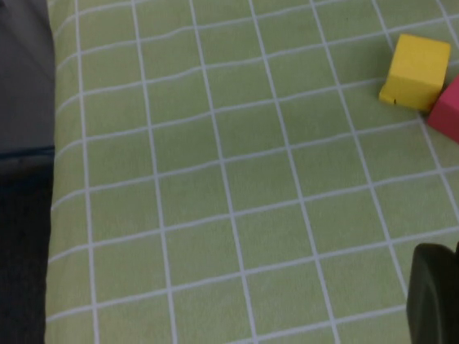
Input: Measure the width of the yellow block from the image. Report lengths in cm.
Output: 3.6 centimetres
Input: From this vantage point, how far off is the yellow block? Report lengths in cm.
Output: 33.7 centimetres
